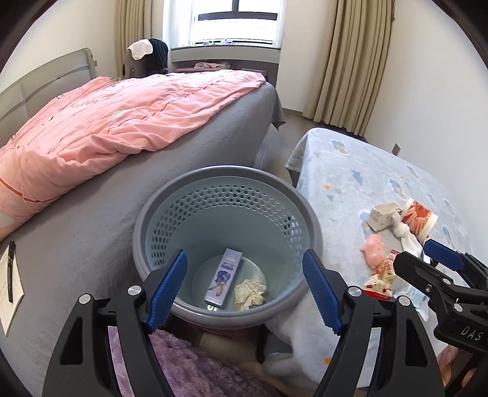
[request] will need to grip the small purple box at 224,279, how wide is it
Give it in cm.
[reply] I'd estimate 4.6 cm.
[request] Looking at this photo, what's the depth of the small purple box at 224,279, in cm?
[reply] The small purple box at 224,279 sits about 41.3 cm away.
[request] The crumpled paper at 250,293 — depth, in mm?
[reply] About 393 mm.
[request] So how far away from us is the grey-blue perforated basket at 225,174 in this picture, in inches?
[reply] Depth: 13.3 in.
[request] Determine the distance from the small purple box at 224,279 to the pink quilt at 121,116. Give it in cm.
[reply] About 46.7 cm.
